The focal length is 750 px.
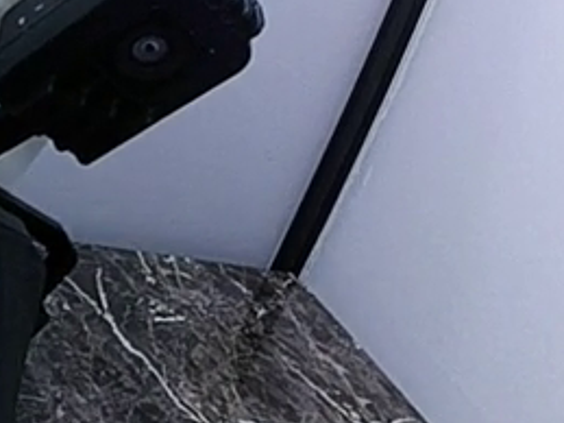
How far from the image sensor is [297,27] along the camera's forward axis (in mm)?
866

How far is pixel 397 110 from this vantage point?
927mm

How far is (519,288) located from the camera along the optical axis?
0.750 meters

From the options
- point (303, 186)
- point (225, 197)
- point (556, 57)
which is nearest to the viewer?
point (556, 57)

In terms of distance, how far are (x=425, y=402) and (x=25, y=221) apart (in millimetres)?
693

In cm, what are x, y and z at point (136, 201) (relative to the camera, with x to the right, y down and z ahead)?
(-16.9, -1.2, 85.5)

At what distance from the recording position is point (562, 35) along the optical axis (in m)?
0.754

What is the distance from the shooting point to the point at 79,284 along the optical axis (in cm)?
68.4

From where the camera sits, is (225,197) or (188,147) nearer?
(188,147)

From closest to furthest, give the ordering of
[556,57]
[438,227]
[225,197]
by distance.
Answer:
[556,57] < [438,227] < [225,197]

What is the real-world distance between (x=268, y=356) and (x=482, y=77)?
395mm

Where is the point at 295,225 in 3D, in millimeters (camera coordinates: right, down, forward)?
(17, 19, 997)

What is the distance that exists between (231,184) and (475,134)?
30.2cm

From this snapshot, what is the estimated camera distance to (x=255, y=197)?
0.952 m

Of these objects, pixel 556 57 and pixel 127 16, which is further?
pixel 556 57

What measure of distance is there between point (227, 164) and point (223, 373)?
314mm

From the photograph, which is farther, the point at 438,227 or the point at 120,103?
the point at 438,227

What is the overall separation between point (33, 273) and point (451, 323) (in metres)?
0.695

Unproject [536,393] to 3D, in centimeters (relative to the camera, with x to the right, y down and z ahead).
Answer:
(26.0, 17.4, 70.8)

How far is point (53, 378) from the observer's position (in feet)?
1.762

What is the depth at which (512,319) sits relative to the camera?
0.750 metres

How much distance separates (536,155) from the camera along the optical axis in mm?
763

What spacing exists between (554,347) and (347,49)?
17.24 inches
